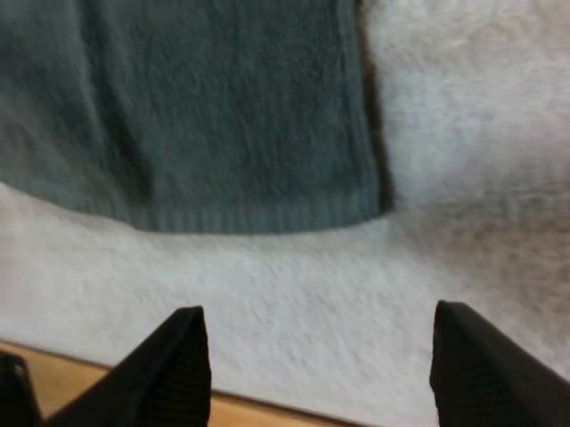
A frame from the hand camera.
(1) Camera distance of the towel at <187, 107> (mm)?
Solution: 245
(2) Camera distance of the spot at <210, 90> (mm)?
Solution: 235
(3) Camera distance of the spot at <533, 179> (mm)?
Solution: 164
